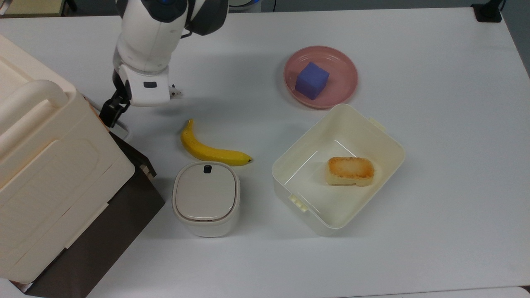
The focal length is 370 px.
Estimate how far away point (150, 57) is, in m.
0.58
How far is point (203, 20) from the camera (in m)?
0.62
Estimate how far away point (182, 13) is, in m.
0.53
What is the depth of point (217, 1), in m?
0.62
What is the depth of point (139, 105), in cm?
61.5
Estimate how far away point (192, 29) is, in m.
0.65
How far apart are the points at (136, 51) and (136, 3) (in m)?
0.08
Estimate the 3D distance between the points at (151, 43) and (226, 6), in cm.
16.0
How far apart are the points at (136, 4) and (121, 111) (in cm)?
26.8
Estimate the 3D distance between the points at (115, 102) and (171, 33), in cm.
22.0
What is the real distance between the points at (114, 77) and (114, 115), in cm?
7.1
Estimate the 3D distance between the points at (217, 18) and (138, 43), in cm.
14.8
